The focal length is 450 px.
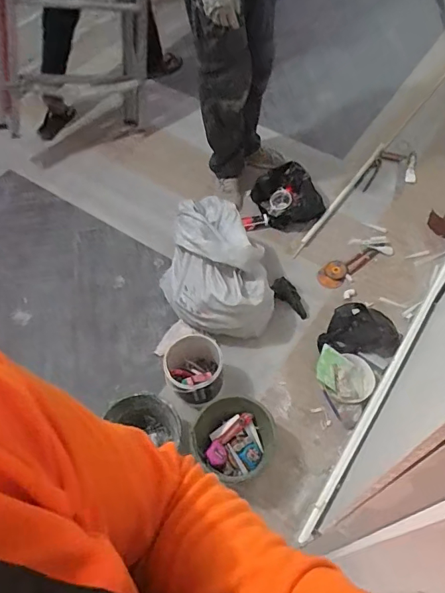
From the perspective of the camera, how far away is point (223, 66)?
4.791ft

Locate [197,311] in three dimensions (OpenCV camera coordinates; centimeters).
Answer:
(-8.1, 5.0, 148.4)

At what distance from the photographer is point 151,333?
1.624m

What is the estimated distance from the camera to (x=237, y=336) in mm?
1562

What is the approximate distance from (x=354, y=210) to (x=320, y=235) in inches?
6.98

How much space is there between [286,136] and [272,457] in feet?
4.320

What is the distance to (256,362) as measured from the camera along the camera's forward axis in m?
1.549

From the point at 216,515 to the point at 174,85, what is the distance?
2.306 metres

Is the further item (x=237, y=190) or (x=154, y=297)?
(x=237, y=190)

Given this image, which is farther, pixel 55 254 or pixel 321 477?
pixel 55 254

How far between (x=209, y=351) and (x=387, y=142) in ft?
4.296

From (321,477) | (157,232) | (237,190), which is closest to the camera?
(321,477)

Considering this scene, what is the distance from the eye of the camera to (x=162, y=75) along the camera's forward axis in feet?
7.388

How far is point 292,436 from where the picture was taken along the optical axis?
142.3cm

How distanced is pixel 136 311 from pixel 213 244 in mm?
422

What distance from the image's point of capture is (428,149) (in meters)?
1.981

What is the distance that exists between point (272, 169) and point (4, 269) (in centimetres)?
107.9

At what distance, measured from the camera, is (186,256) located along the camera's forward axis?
1.503 meters

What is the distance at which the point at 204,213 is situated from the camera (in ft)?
4.987

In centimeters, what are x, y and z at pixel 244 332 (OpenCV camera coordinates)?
(7.6, 12.3, 154.4)

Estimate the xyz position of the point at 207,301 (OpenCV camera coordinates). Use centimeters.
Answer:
(-4.5, 1.8, 144.0)

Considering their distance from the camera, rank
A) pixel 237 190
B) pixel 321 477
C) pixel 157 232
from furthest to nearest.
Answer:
pixel 157 232 → pixel 237 190 → pixel 321 477
